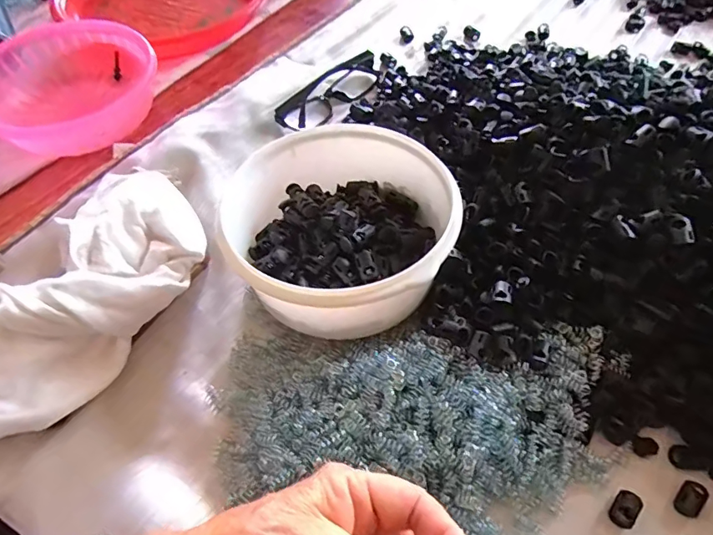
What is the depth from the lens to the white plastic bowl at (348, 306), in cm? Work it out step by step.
Edges: (215, 227), (462, 227)
True size across the view: about 18.2 cm
Apparent size = 462 - 215 = 247 px
Focal length: about 470 px
Depth = focal length * true size / apparent size = 470 * 18.2 / 247 = 34.6 cm
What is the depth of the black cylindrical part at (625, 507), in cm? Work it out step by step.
Edges: (633, 492), (617, 526)
True size across the view: about 2.3 cm
Apparent size = sqrt((633 - 617)^2 + (526 - 492)^2) = 38 px
Depth = focal length * true size / apparent size = 470 * 2.3 / 38 = 28.4 cm
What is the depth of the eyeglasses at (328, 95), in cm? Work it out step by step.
Edges: (276, 122), (374, 54)
True size across the view: about 12.4 cm
Apparent size = sqrt((374 - 276)^2 + (122 - 54)^2) = 119 px
Depth = focal length * true size / apparent size = 470 * 12.4 / 119 = 49.0 cm
